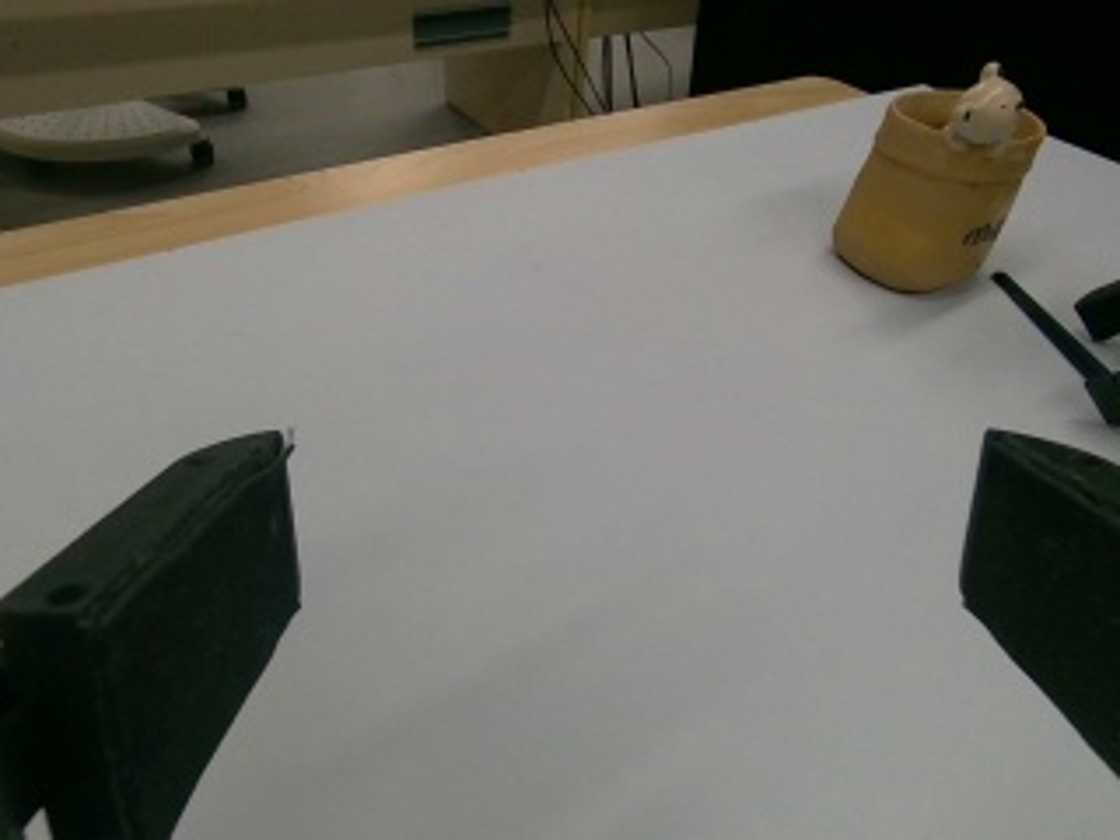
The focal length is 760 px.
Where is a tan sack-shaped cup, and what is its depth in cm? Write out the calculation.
Pixel: (960, 138)
Endpoints: (874, 144), (1011, 208)
Span in the image = √((1011 - 874)² + (208 - 144)²) = 151 px
Actual span ≈ 7.1 cm
Distance = focal length × actual span / span in the image = 760 × 7.1 / 151 = 35.7 cm
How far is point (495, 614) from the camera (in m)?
0.229
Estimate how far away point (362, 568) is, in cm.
23.8
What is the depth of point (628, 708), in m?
0.210
